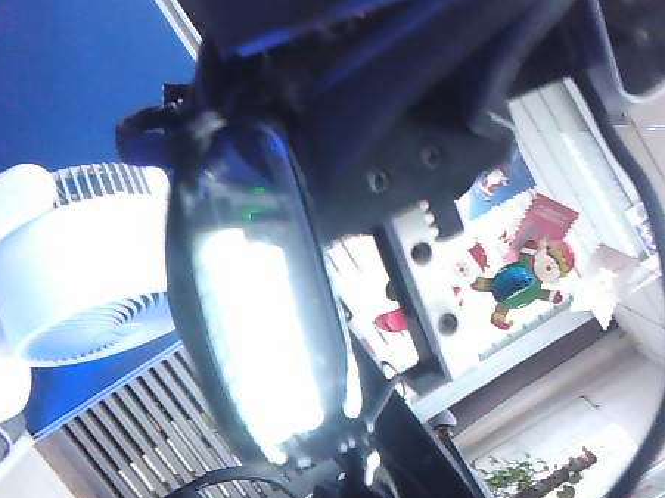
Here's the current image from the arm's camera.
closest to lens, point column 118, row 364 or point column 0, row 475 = point column 0, row 475
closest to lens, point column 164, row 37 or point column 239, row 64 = point column 239, row 64
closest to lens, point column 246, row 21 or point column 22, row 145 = point column 246, row 21
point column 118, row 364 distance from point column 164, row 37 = 409 millimeters
